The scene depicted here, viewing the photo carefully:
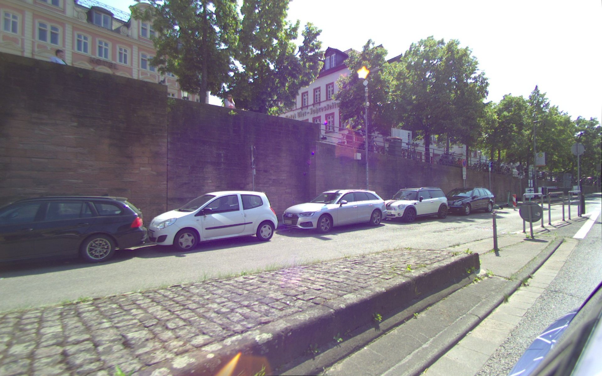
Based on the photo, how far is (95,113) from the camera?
31.4ft

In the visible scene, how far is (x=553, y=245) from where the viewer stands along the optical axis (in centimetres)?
766

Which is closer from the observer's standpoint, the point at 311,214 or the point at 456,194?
the point at 311,214

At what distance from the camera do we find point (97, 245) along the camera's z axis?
22.2 feet

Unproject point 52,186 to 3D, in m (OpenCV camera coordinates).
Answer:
(-7.00, 0.06, 8.90)

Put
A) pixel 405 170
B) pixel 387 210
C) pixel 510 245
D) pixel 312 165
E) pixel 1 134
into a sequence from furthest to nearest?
pixel 405 170 > pixel 312 165 > pixel 387 210 > pixel 1 134 > pixel 510 245

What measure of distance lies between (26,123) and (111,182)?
2.54m

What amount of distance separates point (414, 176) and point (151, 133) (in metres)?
14.4

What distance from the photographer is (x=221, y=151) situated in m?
12.1

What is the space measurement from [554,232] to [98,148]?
14.6 meters

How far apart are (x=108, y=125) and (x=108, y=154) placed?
34.4 inches

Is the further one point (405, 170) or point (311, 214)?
point (405, 170)

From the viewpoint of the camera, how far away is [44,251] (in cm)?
624

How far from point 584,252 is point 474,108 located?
1659cm

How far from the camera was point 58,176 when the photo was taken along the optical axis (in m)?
8.99

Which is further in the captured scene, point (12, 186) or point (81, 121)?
point (81, 121)

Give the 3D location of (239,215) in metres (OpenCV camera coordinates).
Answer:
(-1.65, 0.84, 8.84)

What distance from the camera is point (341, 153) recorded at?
1523cm

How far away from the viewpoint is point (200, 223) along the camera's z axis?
8.12m

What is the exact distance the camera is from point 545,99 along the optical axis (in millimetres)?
31445

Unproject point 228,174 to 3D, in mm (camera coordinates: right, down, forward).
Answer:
(-2676, -380, 12200)

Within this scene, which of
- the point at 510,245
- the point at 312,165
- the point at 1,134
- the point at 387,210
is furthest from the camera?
the point at 312,165

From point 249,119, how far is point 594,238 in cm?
1189
